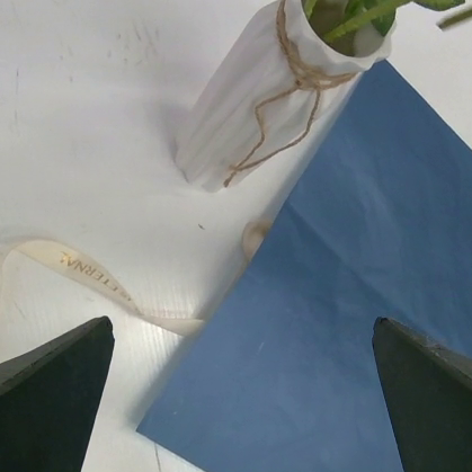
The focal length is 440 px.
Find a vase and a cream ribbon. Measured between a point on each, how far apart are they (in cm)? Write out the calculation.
Vase: at (279, 78), depth ~ 26.8 cm
Cream ribbon: at (67, 261), depth ~ 39.5 cm
Gap across the image ~ 21.0 cm
Depth gap = 39.5 - 26.8 = 12.7 cm
Straight-line distance = sqrt(gap across the image**2 + depth gap**2) = sqrt(21.0**2 + 12.7**2) = 24.5 cm
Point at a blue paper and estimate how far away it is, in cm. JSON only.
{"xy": [397, 228], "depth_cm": 54.7}
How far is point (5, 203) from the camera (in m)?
0.38
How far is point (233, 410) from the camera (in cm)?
43.6
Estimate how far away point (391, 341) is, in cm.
13.0
